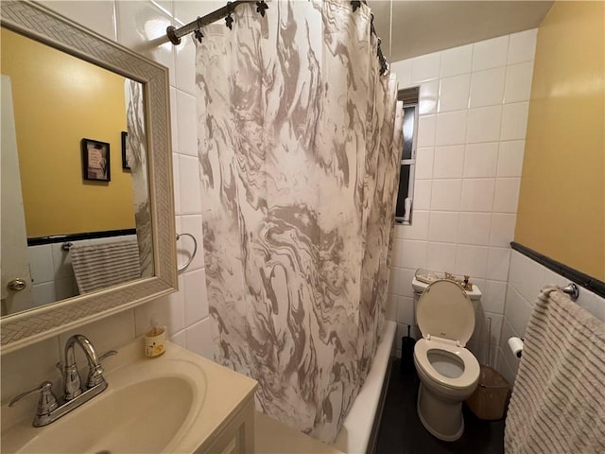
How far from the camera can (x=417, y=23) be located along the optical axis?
147cm

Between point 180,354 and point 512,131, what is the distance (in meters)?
2.30

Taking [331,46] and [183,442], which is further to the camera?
[331,46]

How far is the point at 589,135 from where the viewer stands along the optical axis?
0.96 metres

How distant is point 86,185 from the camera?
674mm

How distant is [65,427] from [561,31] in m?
2.54

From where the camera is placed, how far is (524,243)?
58.6 inches

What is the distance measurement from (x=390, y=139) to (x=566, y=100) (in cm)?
81

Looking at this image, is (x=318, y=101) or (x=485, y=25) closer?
(x=318, y=101)

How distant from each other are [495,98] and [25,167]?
2393 mm

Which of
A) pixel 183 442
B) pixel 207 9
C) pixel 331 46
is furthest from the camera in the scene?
pixel 207 9

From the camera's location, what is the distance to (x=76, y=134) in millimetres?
639

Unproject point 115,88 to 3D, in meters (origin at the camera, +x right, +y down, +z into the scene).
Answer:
(-0.57, -0.42, 0.72)

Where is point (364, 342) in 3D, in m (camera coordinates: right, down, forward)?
(0.32, 0.59, 1.20)

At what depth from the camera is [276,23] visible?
701 mm

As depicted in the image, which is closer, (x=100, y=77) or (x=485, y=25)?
(x=100, y=77)

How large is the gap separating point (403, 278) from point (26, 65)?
225 centimetres

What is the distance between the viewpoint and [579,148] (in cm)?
101

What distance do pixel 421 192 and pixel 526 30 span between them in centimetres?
118

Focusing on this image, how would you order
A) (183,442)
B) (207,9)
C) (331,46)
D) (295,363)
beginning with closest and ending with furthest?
(183,442) < (331,46) < (295,363) < (207,9)

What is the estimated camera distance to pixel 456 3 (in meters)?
1.33

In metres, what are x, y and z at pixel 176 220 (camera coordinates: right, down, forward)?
(-0.49, -0.02, 0.92)

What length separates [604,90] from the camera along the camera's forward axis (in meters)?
0.89
